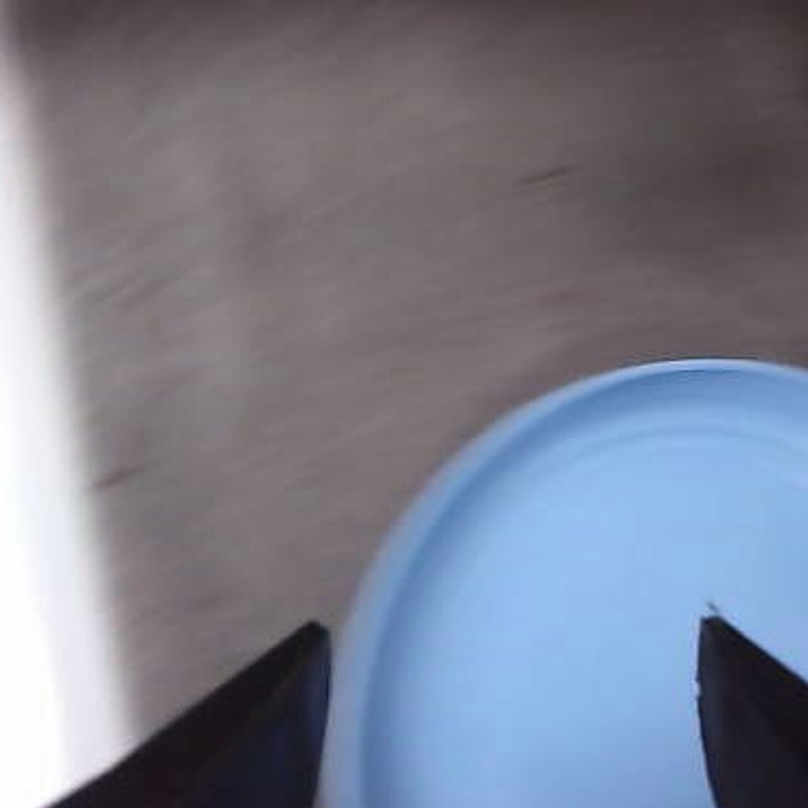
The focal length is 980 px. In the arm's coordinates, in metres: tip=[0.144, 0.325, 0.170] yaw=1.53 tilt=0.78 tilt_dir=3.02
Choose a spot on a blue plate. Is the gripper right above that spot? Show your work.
Blue plate: at (517, 787)
Spot straight below the gripper: (460, 750)
Offset right in the picture ≈ 0.015 m
Offset up in the picture ≈ -0.008 m
Picture right, in the arm's axes = (cos(yaw), sin(yaw)) = (cos(1.53), sin(1.53)) = (0.041, 0.999)
Picture up, in the arm's axes = (-sin(yaw), cos(yaw)) = (-0.999, 0.041)
Move = offset right × picture right + offset up × picture up = 0.015 × (0.041, 0.999) + (-0.008) × (-0.999, 0.041) = (0.009, 0.015) m
New position = tip + move = (0.144, 0.325) + (0.009, 0.015) = (0.153, 0.340) m
Length of the move = √(0.009² + 0.015²) = 0.017 m
Lined up (within 0.02 m)? 0.017 < 0.02, so yes
